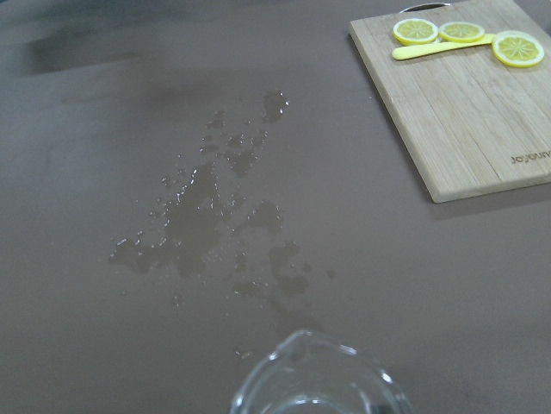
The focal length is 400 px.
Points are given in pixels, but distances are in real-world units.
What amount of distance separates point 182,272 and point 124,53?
41.2 centimetres

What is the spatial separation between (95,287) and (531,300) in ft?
1.279

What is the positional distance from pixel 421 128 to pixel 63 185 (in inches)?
16.29

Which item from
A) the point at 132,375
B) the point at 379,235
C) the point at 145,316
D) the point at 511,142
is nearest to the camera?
the point at 132,375

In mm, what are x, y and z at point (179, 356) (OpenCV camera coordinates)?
(-81, 126, 334)

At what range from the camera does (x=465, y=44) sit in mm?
511

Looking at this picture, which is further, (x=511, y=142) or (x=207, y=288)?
(x=511, y=142)

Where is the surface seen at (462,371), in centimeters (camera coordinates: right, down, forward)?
(14.4, 12.8, 30.7)

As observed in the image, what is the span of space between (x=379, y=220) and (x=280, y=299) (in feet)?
0.417

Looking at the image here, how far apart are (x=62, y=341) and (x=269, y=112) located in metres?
0.336

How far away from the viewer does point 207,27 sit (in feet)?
2.108

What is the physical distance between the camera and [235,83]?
0.548 m

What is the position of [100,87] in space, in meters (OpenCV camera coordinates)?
(-0.253, -0.169, 0.571)

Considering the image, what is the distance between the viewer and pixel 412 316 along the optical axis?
13.22 inches

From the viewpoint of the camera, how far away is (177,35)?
0.635m

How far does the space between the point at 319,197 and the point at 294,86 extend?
18.9cm

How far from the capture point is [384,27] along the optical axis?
56.3 centimetres

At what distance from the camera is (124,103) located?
0.544 metres

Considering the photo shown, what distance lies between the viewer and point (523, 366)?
0.305 m

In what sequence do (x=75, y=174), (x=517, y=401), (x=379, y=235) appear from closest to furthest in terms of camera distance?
(x=517, y=401), (x=379, y=235), (x=75, y=174)

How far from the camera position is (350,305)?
347mm

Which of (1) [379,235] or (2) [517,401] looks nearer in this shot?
(2) [517,401]

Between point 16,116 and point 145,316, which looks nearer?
point 145,316
